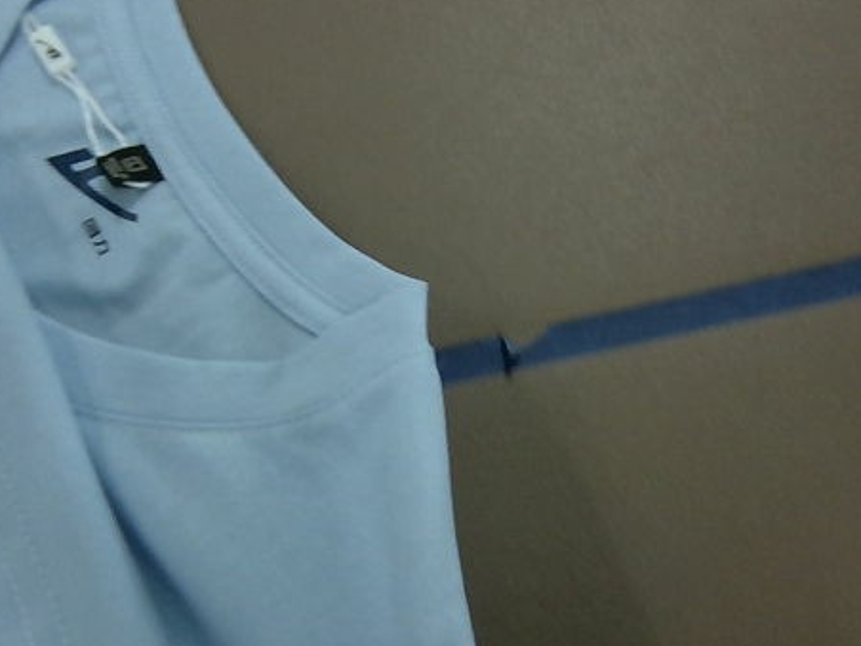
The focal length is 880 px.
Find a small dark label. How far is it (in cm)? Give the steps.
Pixel: (130, 164)
Edge pixels: (107, 176), (153, 159)
Apparent size = sqrt((153 - 107)^2 + (176 - 159)^2) = 49 px
True size: about 1.4 cm
Depth = focal length * true size / apparent size = 880 * 1.4 / 49 = 25.1 cm
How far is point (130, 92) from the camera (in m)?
0.261
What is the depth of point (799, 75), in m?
0.235
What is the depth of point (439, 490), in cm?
18.6
